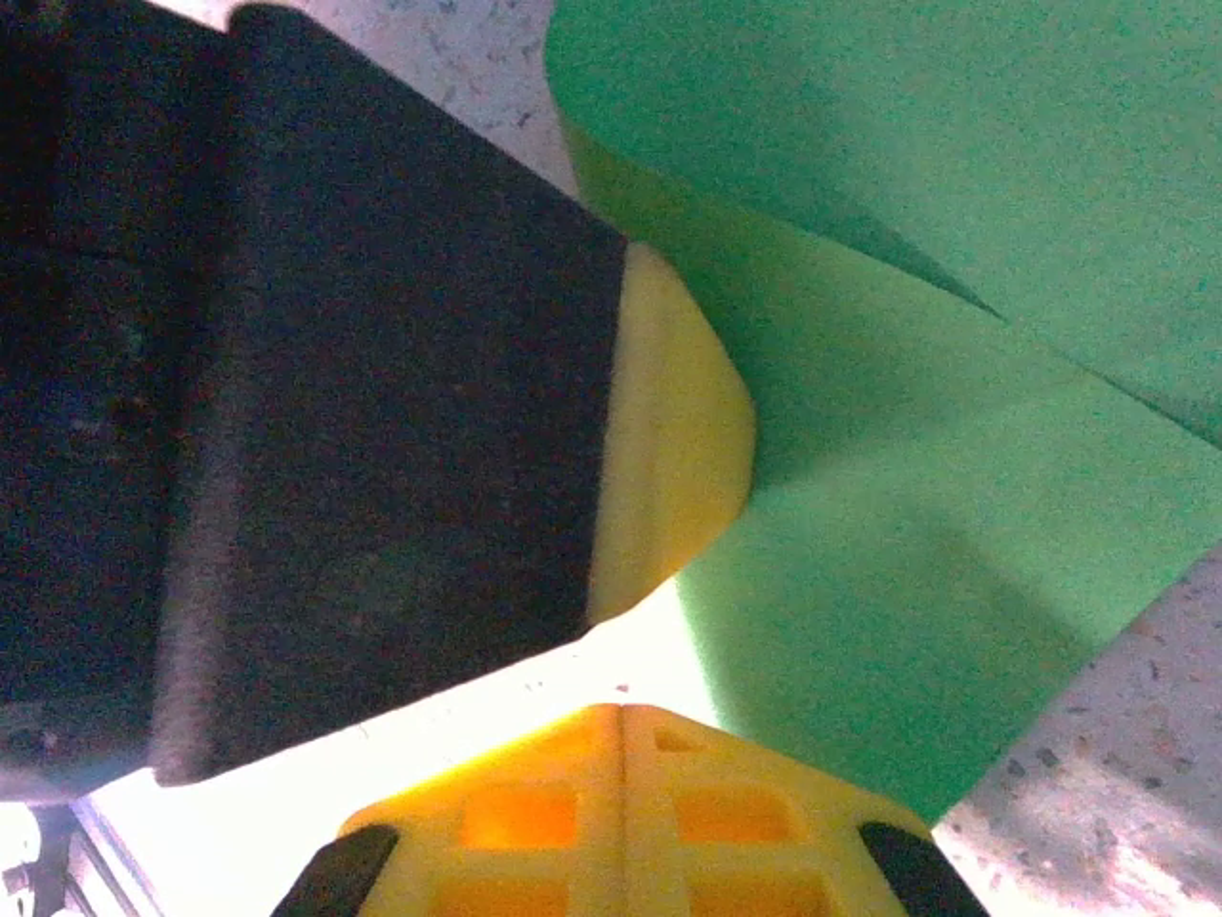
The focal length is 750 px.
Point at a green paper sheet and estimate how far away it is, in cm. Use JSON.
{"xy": [969, 511], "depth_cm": 8.7}
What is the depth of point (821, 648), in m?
0.099
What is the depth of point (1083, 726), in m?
0.083
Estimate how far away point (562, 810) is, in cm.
7.1
